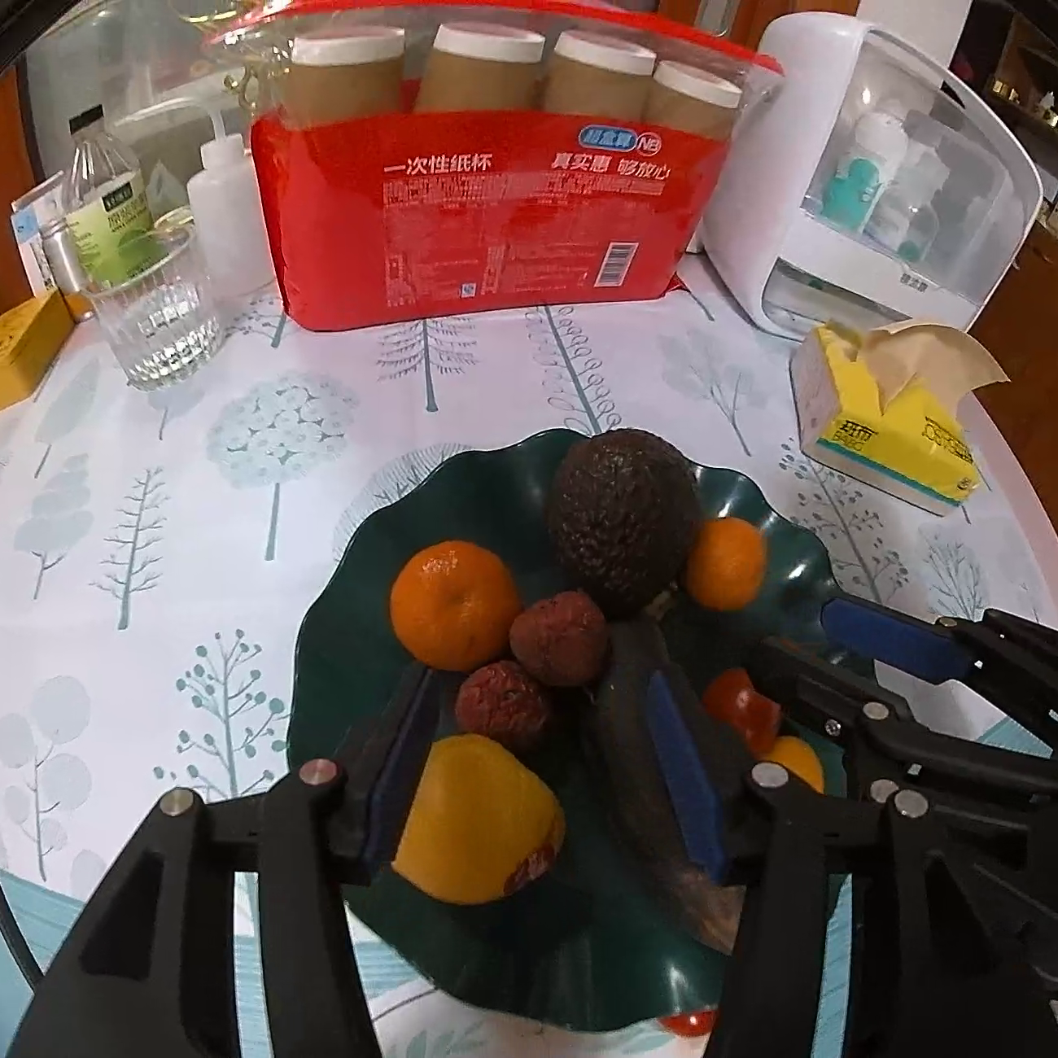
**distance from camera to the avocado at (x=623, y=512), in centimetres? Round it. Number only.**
17

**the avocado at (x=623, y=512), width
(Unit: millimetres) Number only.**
62

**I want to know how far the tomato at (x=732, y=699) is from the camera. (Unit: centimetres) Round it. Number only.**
17

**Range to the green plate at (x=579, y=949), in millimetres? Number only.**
134

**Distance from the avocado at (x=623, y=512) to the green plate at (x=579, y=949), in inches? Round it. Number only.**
6

